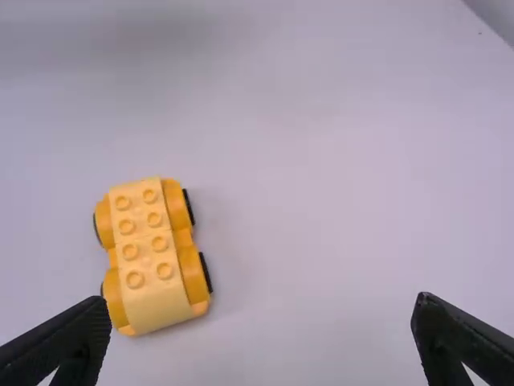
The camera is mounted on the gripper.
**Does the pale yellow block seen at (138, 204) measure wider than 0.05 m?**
no

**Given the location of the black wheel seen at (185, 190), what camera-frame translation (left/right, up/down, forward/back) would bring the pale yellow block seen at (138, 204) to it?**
right 0.021 m, up 0.009 m, forward 0.029 m

